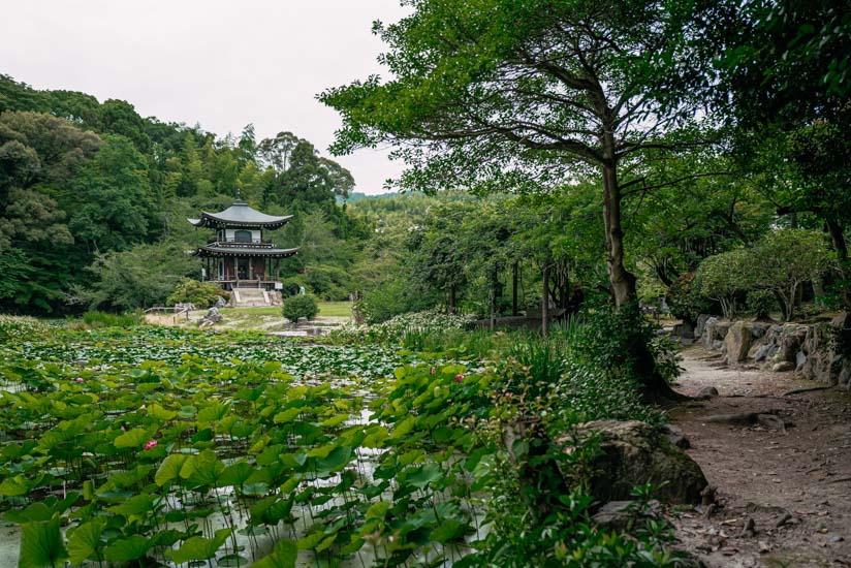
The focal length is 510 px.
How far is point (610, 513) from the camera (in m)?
2.12
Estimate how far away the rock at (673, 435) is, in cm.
378.9
